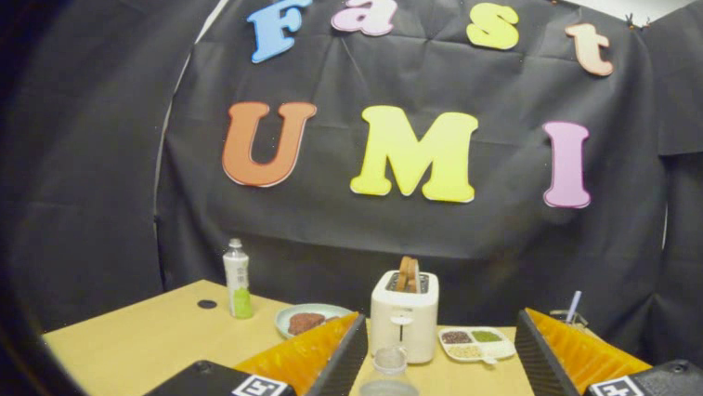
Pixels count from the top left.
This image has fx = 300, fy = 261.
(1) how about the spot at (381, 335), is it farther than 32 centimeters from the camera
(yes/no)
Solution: yes
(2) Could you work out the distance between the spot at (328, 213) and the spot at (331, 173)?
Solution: 12.6 centimeters
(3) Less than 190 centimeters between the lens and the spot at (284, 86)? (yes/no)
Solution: yes
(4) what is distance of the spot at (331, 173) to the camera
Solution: 83.8 centimeters
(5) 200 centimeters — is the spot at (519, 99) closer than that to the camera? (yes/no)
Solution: yes
